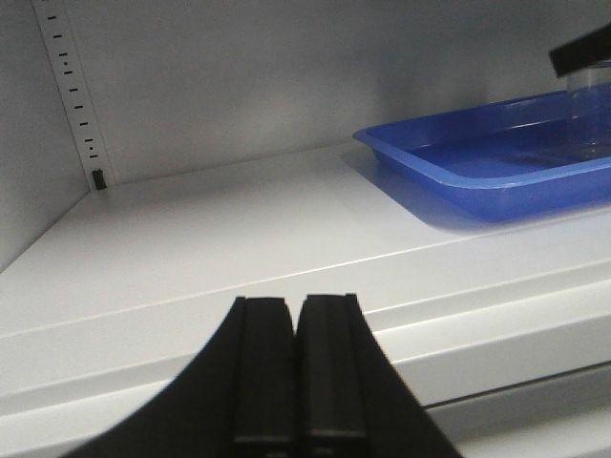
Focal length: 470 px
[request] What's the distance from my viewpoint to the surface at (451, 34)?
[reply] Approx. 59.7 centimetres
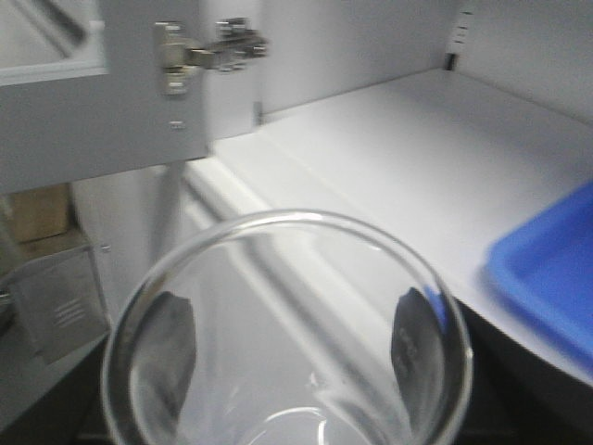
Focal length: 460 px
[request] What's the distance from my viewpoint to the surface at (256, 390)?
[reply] Approx. 12.3 centimetres
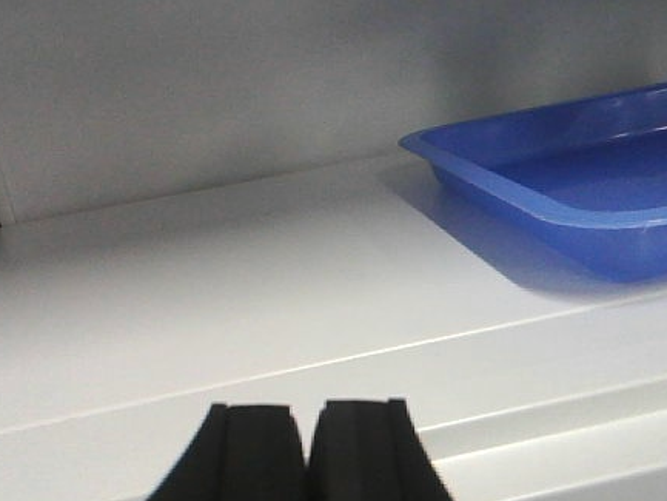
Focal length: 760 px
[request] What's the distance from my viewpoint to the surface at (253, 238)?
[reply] Approx. 44.2 centimetres
